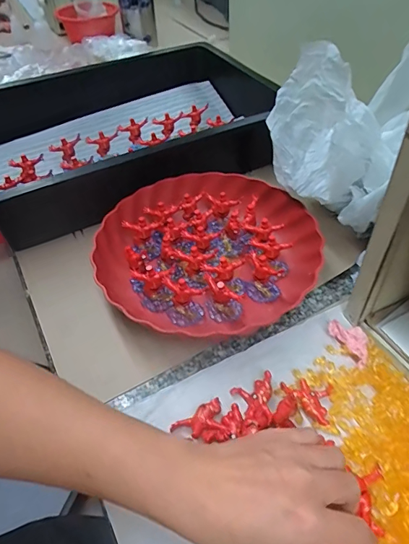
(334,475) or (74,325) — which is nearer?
(334,475)

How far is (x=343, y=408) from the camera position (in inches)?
14.27

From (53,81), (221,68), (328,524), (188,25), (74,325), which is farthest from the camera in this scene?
(188,25)

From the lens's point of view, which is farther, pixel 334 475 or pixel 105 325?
pixel 105 325

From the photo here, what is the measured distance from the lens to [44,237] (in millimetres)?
508

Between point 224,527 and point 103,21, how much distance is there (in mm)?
962

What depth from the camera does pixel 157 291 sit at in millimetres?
439

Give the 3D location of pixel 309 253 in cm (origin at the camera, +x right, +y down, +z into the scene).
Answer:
(11.6, -2.0, 44.4)

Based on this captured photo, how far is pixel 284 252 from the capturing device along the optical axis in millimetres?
473

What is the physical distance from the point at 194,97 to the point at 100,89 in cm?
17.0

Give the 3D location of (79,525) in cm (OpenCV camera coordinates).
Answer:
(-12.6, 25.6, 42.6)

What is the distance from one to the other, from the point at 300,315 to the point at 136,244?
20.4cm

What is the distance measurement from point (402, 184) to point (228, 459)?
22.1cm

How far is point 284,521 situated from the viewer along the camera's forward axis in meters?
0.232

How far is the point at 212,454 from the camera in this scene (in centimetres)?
25.9

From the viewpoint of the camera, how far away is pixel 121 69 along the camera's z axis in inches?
26.95

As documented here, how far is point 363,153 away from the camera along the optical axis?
16.60 inches

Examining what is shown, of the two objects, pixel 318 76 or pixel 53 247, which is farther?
pixel 53 247

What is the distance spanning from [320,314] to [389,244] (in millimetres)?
121

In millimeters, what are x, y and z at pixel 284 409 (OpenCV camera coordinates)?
(66, 114, 342)

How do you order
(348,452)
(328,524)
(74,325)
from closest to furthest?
(328,524), (348,452), (74,325)

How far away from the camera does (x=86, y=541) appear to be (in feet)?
1.319

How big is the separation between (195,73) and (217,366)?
601mm
